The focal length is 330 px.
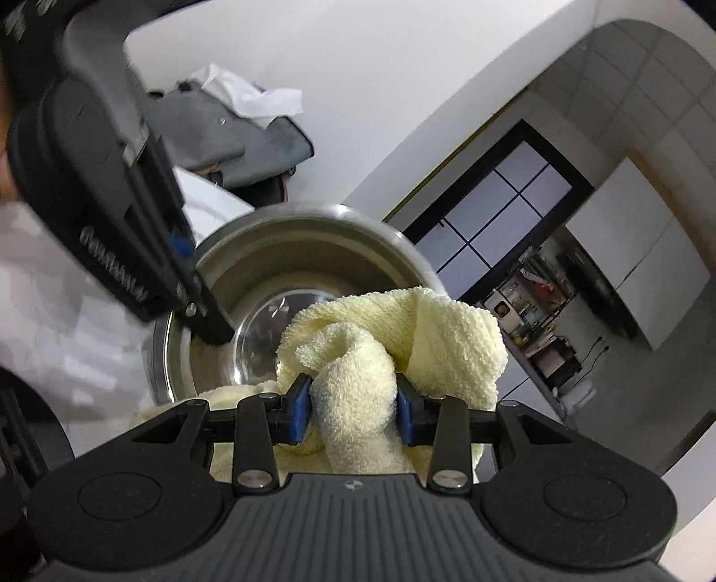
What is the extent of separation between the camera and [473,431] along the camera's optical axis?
0.281 ft

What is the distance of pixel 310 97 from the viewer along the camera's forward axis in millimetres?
657

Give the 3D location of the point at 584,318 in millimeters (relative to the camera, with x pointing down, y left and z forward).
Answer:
(87, -1539, 1847)

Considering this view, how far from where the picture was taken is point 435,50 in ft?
1.806

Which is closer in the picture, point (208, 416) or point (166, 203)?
point (208, 416)

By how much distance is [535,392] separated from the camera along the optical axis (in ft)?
5.124

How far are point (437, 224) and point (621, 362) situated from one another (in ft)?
5.501

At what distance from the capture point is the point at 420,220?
2301mm

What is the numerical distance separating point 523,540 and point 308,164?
2.395 ft

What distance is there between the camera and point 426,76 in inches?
22.27

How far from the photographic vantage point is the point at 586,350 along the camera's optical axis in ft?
6.042

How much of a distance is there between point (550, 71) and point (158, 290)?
2.535 metres

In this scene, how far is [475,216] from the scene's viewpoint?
7.114 ft

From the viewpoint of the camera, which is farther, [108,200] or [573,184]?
[573,184]

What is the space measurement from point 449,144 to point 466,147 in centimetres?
166.2

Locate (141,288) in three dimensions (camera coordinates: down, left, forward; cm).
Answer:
(-0.6, 7.3, 9.8)

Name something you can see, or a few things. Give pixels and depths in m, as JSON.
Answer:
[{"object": "pale yellow cloth", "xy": [403, 331], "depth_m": 0.137}]

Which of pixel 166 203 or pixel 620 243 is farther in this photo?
pixel 620 243
